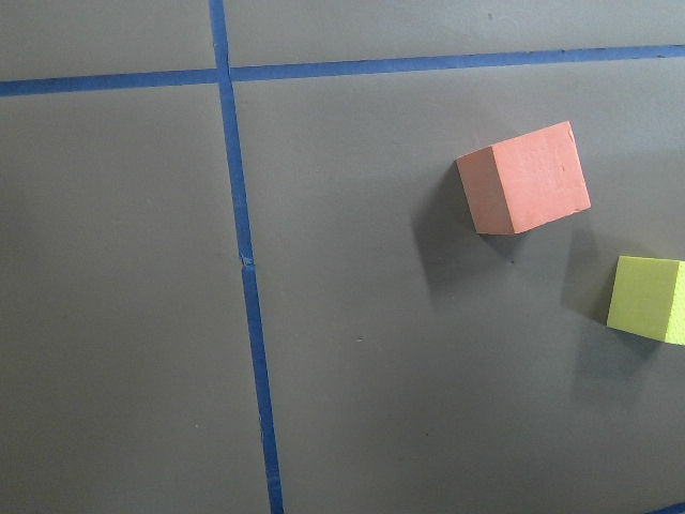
**Compute the depth of pixel (323, 293) in camera coordinates. Report lengths in millimeters. Digits only.**
368

**From the camera, how far is pixel (533, 193)? Report lengths in millimeters. Digits only.**
330

**Pixel (533, 193) from pixel (55, 217), distance? Report lengths in millimeters. Digits only.**
320

